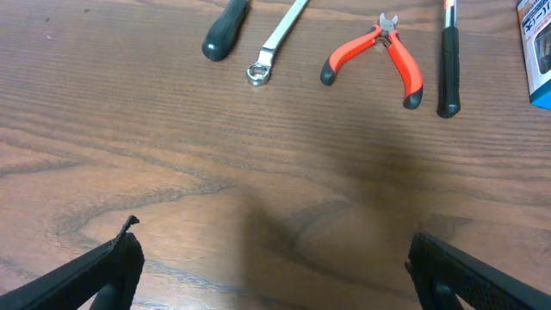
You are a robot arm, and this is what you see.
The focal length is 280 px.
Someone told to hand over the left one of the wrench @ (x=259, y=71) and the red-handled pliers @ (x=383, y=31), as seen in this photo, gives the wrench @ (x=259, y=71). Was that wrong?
no

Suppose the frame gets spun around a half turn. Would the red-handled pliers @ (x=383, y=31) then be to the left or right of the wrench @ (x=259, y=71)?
left

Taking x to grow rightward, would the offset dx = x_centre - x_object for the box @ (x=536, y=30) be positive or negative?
negative

